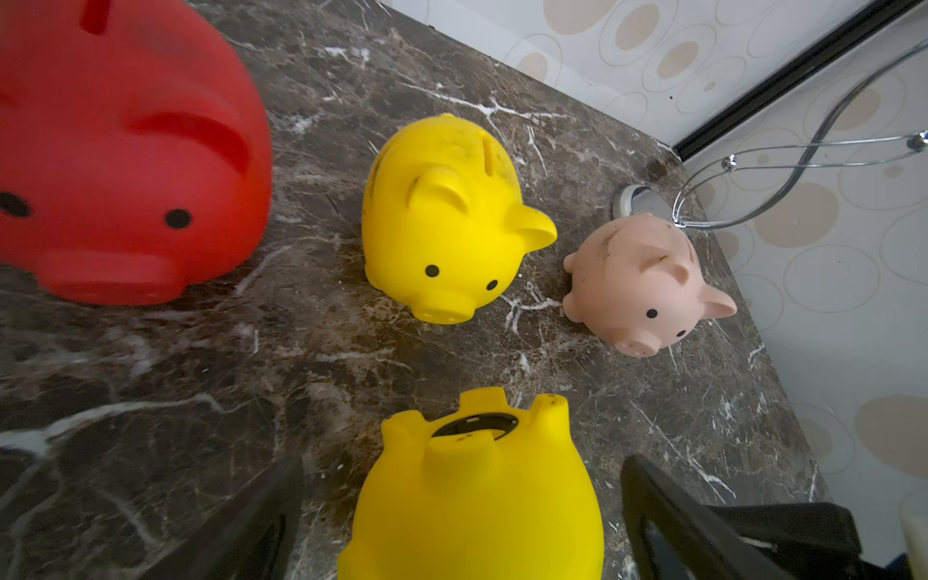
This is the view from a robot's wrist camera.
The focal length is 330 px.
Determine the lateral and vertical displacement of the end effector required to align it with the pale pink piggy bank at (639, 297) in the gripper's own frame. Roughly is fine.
Right by 139 mm and down by 30 mm.
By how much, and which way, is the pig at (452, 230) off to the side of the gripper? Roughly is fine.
Left by 4 mm.
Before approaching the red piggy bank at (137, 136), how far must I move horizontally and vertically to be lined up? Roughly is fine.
Left by 99 mm and up by 83 mm.
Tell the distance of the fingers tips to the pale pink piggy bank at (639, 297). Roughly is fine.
Approximately 214 mm.
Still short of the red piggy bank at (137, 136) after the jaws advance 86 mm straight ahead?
Nope.
